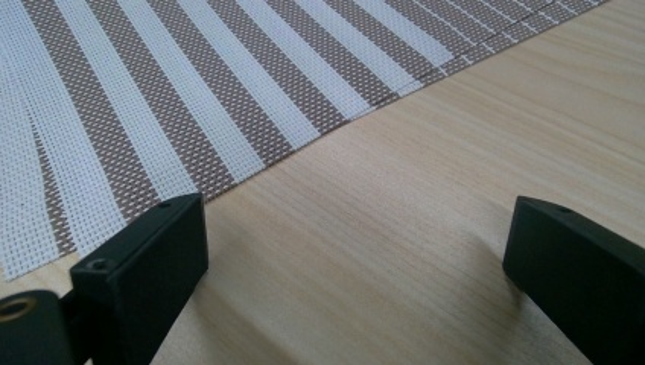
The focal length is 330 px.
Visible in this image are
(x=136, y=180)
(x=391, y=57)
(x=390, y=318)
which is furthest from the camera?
(x=391, y=57)

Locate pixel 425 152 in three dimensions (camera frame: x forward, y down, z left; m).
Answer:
(0.118, -0.011, -0.037)

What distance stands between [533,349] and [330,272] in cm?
5.8

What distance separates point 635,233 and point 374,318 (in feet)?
0.29

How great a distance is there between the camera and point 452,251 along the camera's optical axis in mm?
101

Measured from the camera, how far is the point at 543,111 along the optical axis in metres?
0.13

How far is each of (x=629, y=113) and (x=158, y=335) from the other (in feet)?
0.56

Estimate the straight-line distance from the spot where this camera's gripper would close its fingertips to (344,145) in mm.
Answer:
23

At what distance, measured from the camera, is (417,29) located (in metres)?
0.15

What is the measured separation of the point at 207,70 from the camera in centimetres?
13.6

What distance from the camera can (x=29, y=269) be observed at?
0.10m

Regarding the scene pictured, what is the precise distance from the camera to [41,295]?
1.89 inches

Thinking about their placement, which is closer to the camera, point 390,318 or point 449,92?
point 390,318

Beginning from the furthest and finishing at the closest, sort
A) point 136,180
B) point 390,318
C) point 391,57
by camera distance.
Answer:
point 391,57
point 136,180
point 390,318

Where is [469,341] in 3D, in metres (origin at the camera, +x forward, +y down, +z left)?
(0.089, 0.043, -0.040)

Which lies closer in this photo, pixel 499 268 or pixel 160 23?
pixel 499 268

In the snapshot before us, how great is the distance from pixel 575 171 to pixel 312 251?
96mm

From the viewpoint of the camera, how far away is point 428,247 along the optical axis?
0.10m

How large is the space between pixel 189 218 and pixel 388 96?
90 millimetres

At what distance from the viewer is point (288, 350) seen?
89mm

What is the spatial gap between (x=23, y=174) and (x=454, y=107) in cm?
15.7

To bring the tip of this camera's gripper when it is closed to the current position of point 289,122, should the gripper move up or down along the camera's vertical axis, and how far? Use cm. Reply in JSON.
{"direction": "up", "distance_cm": 3.1}

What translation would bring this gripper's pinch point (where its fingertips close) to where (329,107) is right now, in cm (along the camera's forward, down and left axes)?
(1.5, -3.8, 0.6)

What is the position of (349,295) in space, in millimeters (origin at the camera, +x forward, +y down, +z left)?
(95, 32, -8)

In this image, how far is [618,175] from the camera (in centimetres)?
11.3

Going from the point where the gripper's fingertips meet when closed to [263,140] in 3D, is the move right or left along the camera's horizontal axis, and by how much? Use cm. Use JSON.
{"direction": "left", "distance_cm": 3.0}
